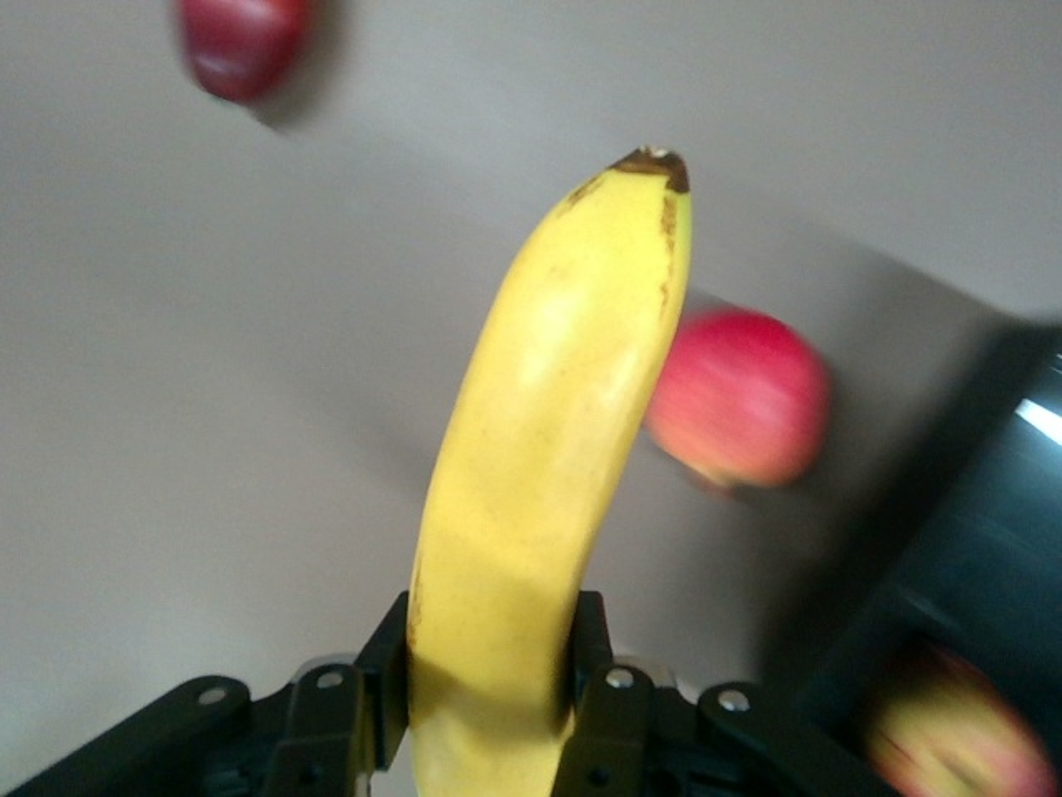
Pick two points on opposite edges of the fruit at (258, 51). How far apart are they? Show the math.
Real span ~ 5.6 cm
Endpoints: (185, 51), (301, 51)
Span in pixels = 301 - 185 = 116 px
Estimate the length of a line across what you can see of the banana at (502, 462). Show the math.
Real span ~ 3.3 cm
Endpoints: (441, 446), (613, 491)
Span in pixels = sqrt((613 - 441)**2 + (491 - 446)**2) = 178 px
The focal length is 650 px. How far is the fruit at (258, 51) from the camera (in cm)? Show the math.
Distance = focal length * real span / span in pixels = 650 * 5.6 / 116 = 31.4 cm
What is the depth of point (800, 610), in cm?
33.9
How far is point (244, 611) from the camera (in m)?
0.44
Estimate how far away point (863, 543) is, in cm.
31.6
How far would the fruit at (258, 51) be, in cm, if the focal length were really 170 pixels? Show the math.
Distance = focal length * real span / span in pixels = 170 * 5.6 / 116 = 8.2 cm
